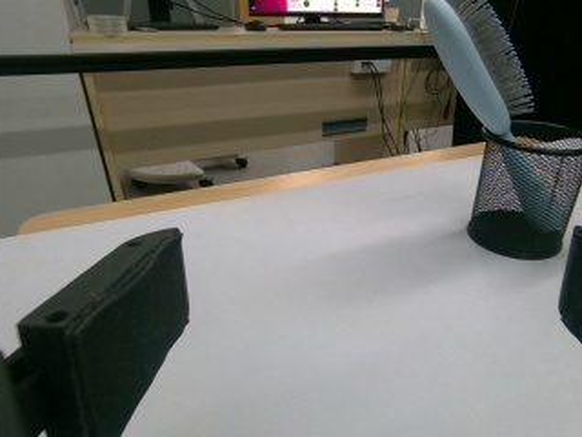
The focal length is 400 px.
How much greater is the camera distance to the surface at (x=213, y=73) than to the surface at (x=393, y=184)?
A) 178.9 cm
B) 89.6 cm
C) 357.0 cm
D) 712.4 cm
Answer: B
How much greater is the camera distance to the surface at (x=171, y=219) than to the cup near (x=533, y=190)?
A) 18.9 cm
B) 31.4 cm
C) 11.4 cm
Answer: C
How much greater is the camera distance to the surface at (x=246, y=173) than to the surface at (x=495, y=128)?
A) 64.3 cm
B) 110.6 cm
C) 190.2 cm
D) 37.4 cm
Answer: C
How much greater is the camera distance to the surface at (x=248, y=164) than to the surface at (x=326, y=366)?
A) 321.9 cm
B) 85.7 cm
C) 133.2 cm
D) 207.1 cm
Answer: D
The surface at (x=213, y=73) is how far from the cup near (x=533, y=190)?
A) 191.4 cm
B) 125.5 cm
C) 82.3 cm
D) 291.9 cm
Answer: B
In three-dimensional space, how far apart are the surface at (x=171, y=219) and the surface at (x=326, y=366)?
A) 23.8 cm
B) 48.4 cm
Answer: A
